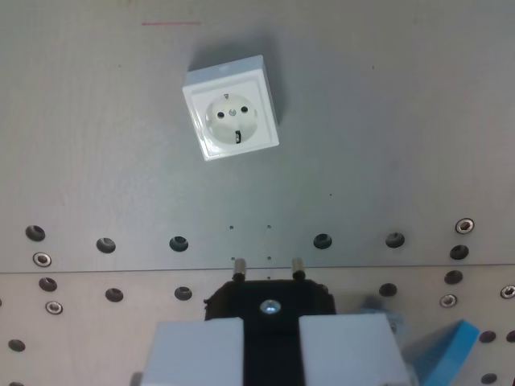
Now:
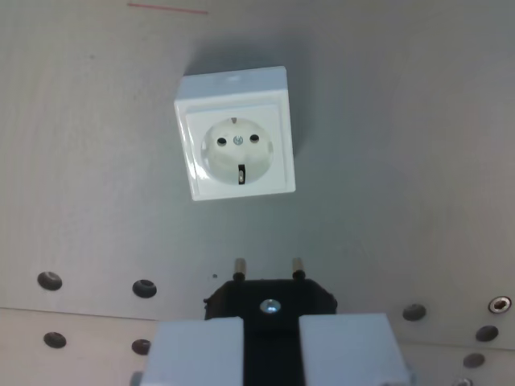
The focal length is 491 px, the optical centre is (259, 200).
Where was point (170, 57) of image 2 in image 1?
[176, 58]
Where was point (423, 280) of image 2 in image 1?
[397, 212]
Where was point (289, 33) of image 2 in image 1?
[261, 29]
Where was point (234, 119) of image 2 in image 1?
[226, 95]
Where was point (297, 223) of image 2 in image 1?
[289, 176]
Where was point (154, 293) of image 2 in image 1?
[187, 246]
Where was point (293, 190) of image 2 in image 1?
[277, 144]
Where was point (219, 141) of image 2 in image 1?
[218, 114]
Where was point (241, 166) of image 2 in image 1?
[237, 132]
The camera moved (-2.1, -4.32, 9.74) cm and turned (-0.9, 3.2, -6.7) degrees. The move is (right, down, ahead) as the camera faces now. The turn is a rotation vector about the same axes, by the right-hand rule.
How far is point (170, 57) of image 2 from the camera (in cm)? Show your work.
Same point in image 1: (176, 58)
Lens distortion: small
With the camera's turn undone = (176, 58) rotated by (0.9, -3.2, 6.7) degrees = (165, 38)
Shift in y = 38 - 57 = -19 px
Pixels from centre = 38 - 200 = -162 px
Depth = (focal length * move down - pixels from centre * move ahead) / shift = (491 * (-4.32) - (-162) * 9.74) / (-19) = (-2121.12 - (-1577.88)) / (-19) = -543.24 / (-19) = 28.6 cm
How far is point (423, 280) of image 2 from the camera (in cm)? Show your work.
Same point in image 1: (397, 212)
Lens distortion: small
With the camera's turn undone = (397, 212) rotated by (0.9, -3.2, 6.7) degrees = (366, 218)
Shift in y = 218 - 280 = -62 px
Pixels from centre = 218 - 200 = 18 px
Depth = (focal length * move down - pixels from centre * move ahead) / shift = (491 * (-4.32) - 18 * 9.74) / (-62) = (-2121.12 - 175.32) / (-62) = -2296.44 / (-62) = 37.0 cm
